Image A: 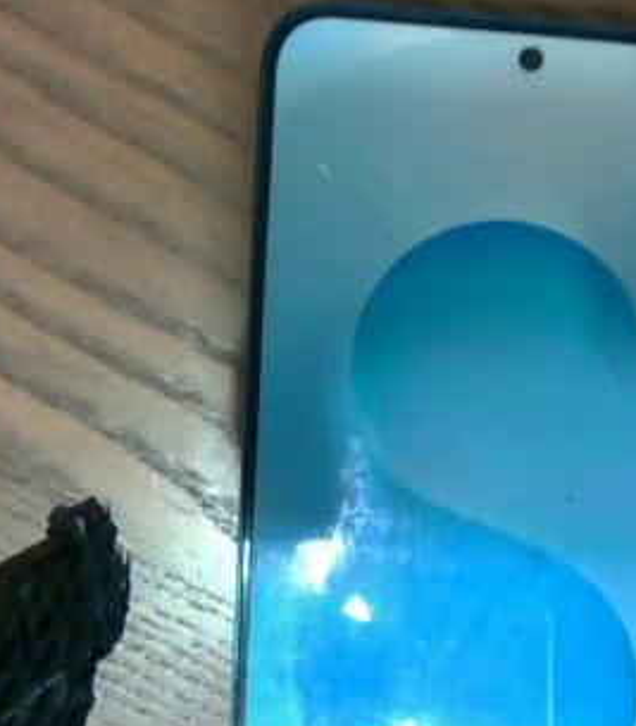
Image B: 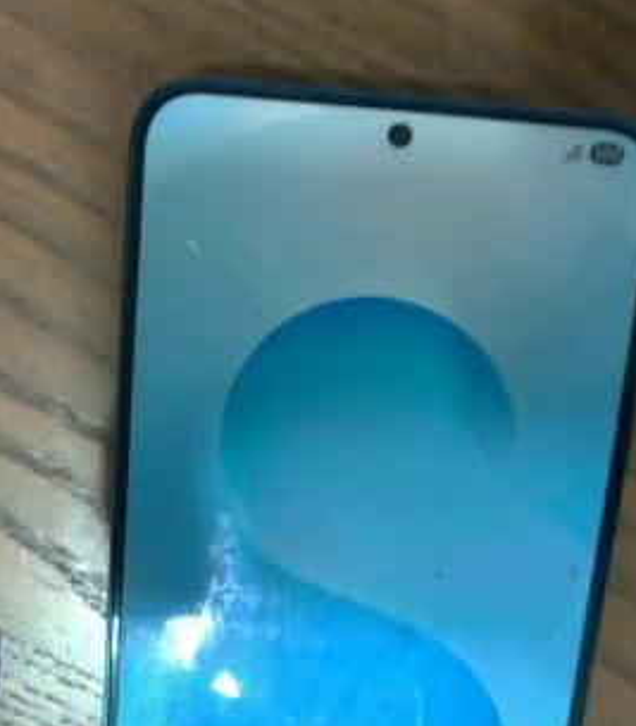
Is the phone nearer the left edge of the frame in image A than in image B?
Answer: no
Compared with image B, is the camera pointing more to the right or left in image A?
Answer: left
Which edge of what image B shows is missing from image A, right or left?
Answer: right
